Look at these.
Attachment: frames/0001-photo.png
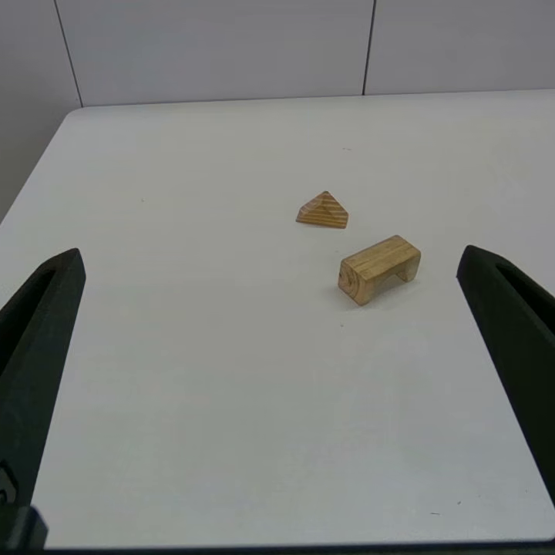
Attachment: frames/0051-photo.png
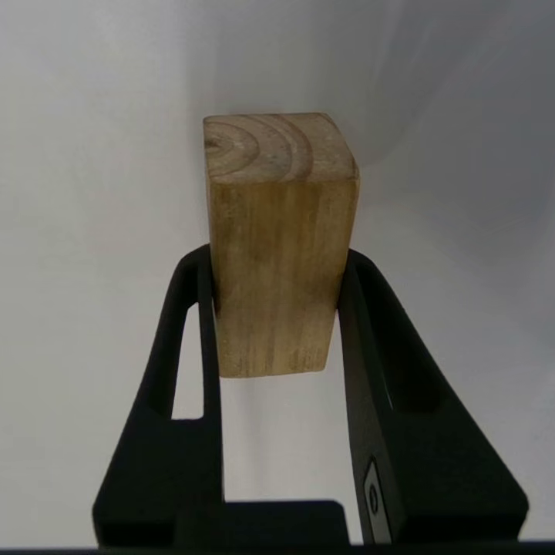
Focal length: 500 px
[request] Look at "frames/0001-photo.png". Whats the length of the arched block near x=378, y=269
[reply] I'd put the arched block near x=378, y=269 at 0.068 m.
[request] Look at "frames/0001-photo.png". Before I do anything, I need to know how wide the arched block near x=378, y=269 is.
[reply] 0.033 m
